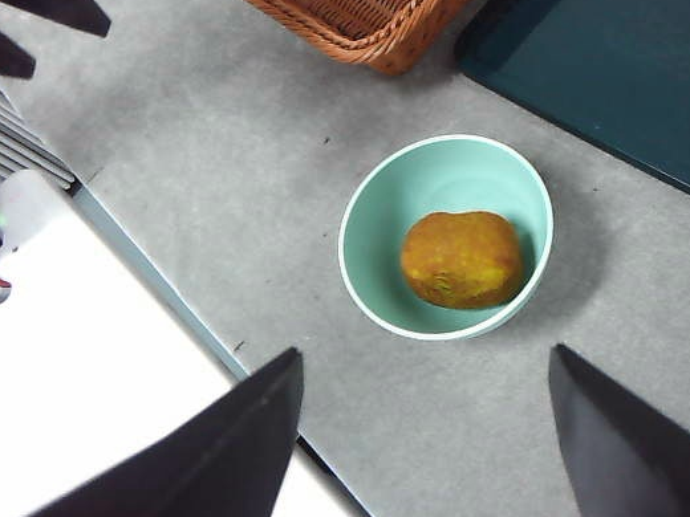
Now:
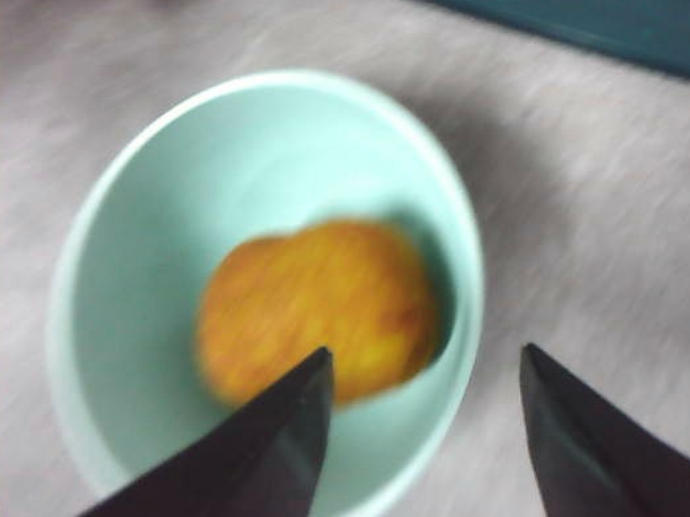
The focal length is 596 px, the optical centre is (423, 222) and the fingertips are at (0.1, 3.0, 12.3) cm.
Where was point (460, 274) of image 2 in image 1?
[540, 255]
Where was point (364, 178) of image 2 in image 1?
[499, 198]
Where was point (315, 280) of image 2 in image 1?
[469, 233]
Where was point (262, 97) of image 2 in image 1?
[458, 144]
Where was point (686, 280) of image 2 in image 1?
[663, 292]
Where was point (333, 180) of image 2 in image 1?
[482, 197]
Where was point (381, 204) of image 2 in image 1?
[506, 214]
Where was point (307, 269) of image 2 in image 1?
[466, 227]
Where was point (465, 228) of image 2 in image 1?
[549, 232]
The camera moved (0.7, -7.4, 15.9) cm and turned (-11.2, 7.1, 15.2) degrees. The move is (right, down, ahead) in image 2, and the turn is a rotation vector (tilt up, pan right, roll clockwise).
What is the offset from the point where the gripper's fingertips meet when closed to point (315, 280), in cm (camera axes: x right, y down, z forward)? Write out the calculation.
Match in image 1: (469, 233)
Lens distortion: small
With the camera's turn undone = (469, 233) rotated by (11.2, -7.1, -15.2) degrees = (382, 114)
Disparity in y = 114 - 280 = -166 px
Pixels from centre = 114 - 222 = -108 px
Depth = (focal length * move down - pixels from centre * move ahead) / disparity = (596 * (-7.4) - (-108) * 15.9) / (-166) = (-4410.4 - (-1717.2)) / (-166) = -2693.2 / (-166) = 16.2 cm
Right of the camera = (x - centre x) * depth / focal length = (315 - 423) * 16.2 / 596 = -2.9 cm
Down from the camera = (y - centre y) * depth / focal length = (280 - 222) * 16.2 / 596 = 1.6 cm
Offset = (right, down, depth) - fingertips = (-2.9, 1.6, 16.2) - (0.1, 3.0, 12.3) = (-3.0, -1.4, 3.9) cm
Between the fingers? no
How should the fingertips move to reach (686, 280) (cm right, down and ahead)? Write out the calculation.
Match in image 1: (663, 292)
Lens distortion: small
With the camera's turn undone = (663, 292) rotated by (11.2, -7.1, -15.2) degrees = (577, 122)
Disparity in y = 122 - 280 = -158 px
Pixels from centre = 122 - 222 = -100 px
Depth = (focal length * move down - pixels from centre * move ahead) / disparity = (596 * (-7.4) - (-100) * 15.9) / (-158) = (-4410.4 - (-1590)) / (-158) = -2820.4 / (-158) = 17.9 cm
Right of the camera = (x - centre x) * depth / focal length = (686 - 423) * 17.9 / 596 = 7.9 cm
Down from the camera = (y - centre y) * depth / focal length = (280 - 222) * 17.9 / 596 = 1.7 cm
Offset = (right, down, depth) - fingertips = (7.9, 1.7, 17.9) - (0.1, 3.0, 12.3) = (7.8, -1.3, 5.6) cm
Between the fingers? no
